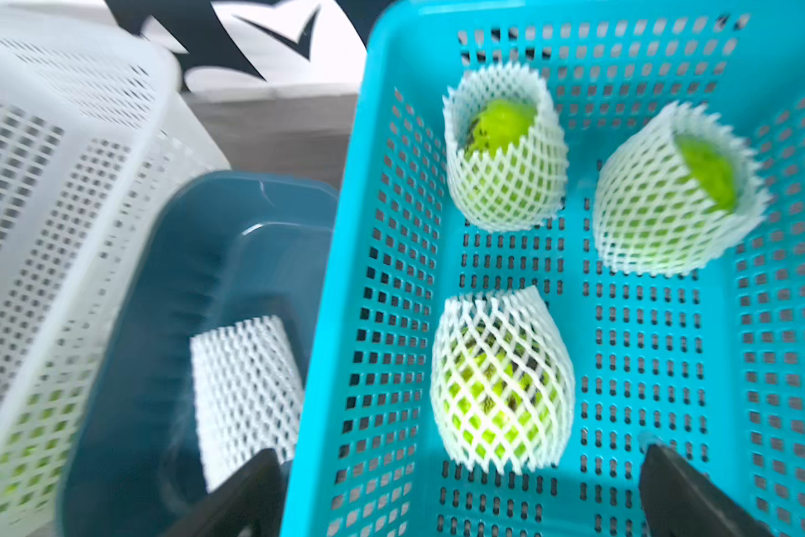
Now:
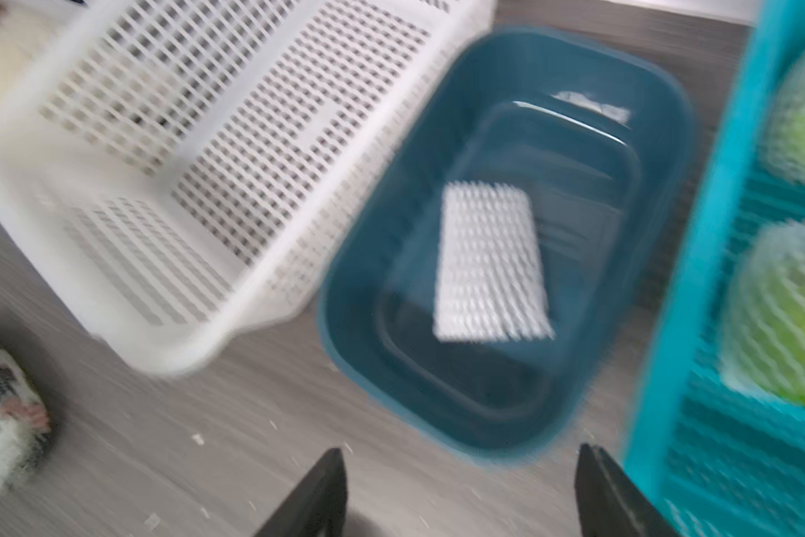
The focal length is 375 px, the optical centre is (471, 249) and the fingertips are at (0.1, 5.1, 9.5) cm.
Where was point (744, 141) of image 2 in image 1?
[345, 256]
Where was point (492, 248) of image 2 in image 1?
[236, 391]
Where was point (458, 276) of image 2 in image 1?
[214, 427]
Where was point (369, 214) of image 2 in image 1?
[113, 386]
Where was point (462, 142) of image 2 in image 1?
[214, 278]
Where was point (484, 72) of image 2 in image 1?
[207, 214]
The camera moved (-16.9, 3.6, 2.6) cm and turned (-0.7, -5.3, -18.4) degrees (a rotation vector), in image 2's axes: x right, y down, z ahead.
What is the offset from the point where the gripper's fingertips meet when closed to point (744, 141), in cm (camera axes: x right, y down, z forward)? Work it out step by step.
Same point in image 1: (345, 256)
Lens distortion: small
With the camera's turn undone = (345, 256) rotated by (0.7, 5.3, 18.4) degrees = (387, 218)
Shift in x = 387 − 744 = -357 px
Pixels from centre = 387 − 471 = -84 px
Depth = (focal length × move right − pixels from centre × move ahead) / shift = (375 × (-16.9) − (-84) × 2.6) / (-357) = (-6337.5 − (-218.4)) / (-357) = -6119.1 / (-357) = 17.1 cm
Right of the camera ≈ 12.5 cm
Down from the camera ≈ -4.6 cm
From the fingertips = (right, down, depth) − fingertips = (12.5, -4.6, 17.1) − (0.1, 5.1, 9.5) = (12.4, -9.7, 7.6) cm
Is that point where the fingertips would close? no
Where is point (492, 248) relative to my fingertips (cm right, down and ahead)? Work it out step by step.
Same point in image 1: (236, 391)
Lens distortion: small
With the camera's turn undone = (236, 391) rotated by (0.7, 5.3, 18.4) degrees = (253, 307)
Shift in x = 253 − 492 = -239 px
Pixels from centre = 253 − 471 = -218 px
Depth = (focal length × move right − pixels from centre × move ahead) / shift = (375 × (-16.9) − (-218) × 2.6) / (-239) = (-6337.5 − (-566.8)) / (-239) = -5770.7 / (-239) = 24.1 cm
Right of the camera = (x − centre x) × depth / focal length = (492 − 471) × 24.1 / 375 = 1.3 cm
Down from the camera = (y − centre y) × depth / focal length = (248 − 249) × 24.1 / 375 = -0.1 cm
From the fingertips = (right, down, depth) − fingertips = (1.3, -0.1, 24.1) − (0.1, 5.1, 9.5) = (1.2, -5.2, 14.6) cm
Is that point where the fingertips would close? no
